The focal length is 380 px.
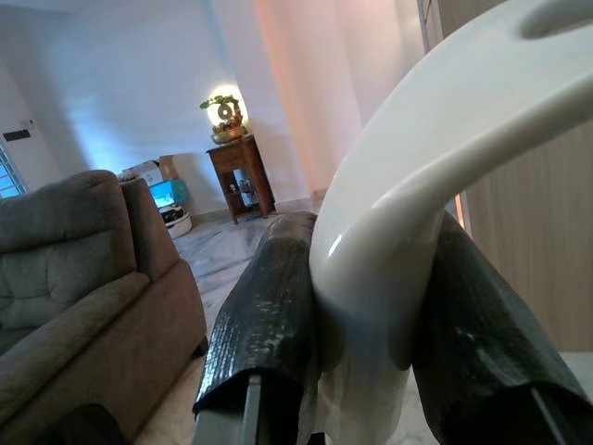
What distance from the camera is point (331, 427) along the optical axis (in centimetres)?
9.4

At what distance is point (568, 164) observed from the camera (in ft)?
2.969

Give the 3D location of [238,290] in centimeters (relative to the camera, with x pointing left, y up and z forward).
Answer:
(1.0, -1.3, 6.6)

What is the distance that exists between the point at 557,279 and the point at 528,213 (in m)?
0.210

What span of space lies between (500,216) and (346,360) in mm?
1068

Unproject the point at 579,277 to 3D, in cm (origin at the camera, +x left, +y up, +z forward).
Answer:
(-75.2, -16.4, 99.6)

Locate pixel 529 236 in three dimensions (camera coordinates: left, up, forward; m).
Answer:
(-0.618, -0.055, 0.994)

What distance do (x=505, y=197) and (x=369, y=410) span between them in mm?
1037

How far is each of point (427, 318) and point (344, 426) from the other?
46 millimetres

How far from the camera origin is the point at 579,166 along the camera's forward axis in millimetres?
900

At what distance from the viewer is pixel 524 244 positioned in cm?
100.4

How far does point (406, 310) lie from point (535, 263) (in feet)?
3.765

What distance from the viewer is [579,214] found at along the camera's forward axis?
0.938m

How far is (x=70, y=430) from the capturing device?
3.037 feet

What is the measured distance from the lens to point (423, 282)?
0.060m

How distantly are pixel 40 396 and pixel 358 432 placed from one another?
43.99 inches

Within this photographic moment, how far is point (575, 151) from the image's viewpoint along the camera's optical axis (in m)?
0.891

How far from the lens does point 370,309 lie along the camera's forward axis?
0.060 metres
